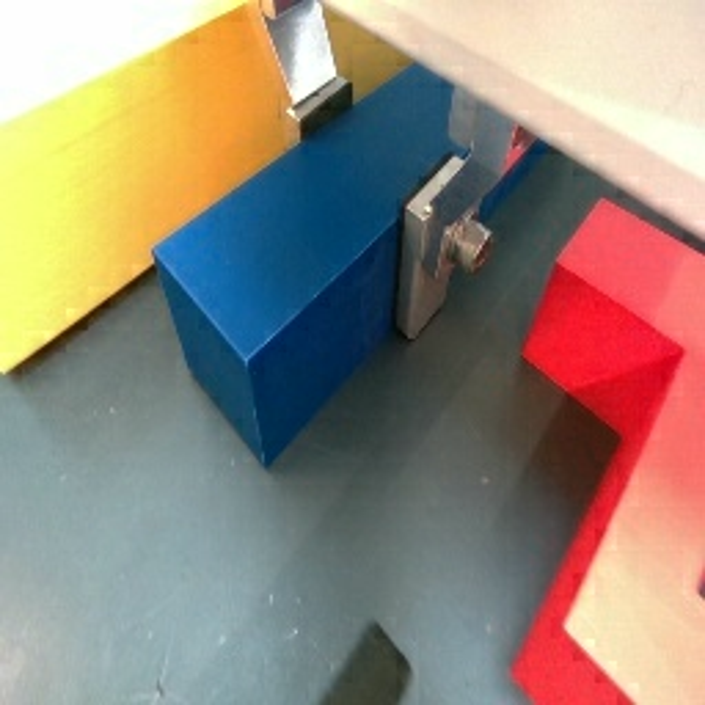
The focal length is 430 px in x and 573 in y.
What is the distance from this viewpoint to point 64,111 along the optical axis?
110mm

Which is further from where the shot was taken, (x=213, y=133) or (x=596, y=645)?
(x=213, y=133)

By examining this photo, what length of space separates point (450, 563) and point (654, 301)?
71mm

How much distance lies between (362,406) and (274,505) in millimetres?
33

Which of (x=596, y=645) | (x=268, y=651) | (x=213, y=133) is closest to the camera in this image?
(x=596, y=645)

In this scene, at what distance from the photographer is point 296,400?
11.1cm

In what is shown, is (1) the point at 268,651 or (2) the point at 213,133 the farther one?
(2) the point at 213,133

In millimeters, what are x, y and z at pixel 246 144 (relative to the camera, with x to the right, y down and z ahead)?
(-37, -58, 159)

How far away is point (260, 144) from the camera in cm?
16.4

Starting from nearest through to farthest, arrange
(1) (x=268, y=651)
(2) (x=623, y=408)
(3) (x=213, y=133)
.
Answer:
(1) (x=268, y=651), (2) (x=623, y=408), (3) (x=213, y=133)

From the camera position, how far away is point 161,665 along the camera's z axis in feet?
0.31

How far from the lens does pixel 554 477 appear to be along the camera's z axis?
4.56 inches

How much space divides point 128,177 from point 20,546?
81 mm

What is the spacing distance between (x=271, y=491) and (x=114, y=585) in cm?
4.0

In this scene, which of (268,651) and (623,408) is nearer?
(268,651)

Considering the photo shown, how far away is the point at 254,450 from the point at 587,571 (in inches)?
3.09

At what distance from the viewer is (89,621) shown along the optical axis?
9.8 cm

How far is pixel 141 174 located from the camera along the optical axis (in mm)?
133

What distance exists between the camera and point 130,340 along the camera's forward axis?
138 millimetres

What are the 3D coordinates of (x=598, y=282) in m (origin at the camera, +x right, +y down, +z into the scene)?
(0.065, -0.013, 0.109)

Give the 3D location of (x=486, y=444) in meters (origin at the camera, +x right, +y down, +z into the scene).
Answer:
(0.040, 0.020, 0.121)

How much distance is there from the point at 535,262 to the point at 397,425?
0.247 ft

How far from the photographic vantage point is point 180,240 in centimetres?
10.4
